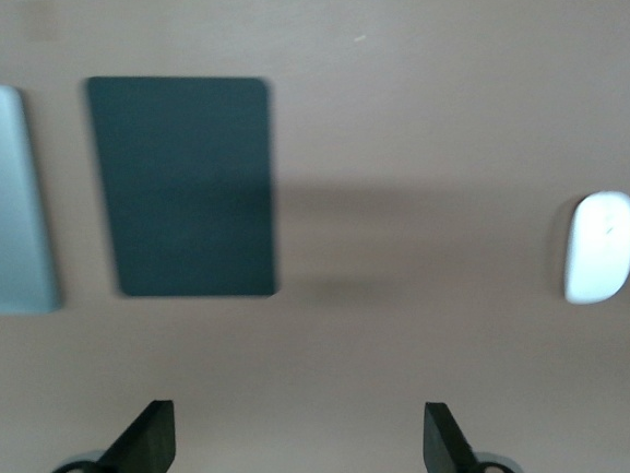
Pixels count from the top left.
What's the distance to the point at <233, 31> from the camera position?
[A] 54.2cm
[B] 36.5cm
B
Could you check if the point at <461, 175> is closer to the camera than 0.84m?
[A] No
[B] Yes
B
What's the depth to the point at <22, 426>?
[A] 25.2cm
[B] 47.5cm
B
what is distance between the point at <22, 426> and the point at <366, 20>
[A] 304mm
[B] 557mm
B
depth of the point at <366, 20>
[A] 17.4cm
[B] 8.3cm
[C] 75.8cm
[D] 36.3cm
D
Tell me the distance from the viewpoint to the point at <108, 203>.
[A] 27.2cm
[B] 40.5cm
B
